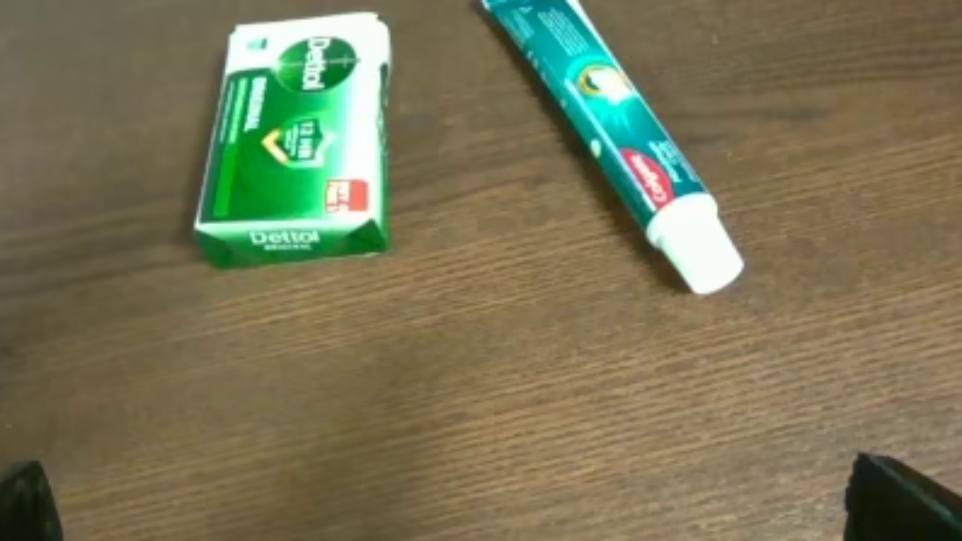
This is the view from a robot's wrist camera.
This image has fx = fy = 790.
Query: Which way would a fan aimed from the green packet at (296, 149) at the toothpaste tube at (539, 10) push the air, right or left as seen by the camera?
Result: right
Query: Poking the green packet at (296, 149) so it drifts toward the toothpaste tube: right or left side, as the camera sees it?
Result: left
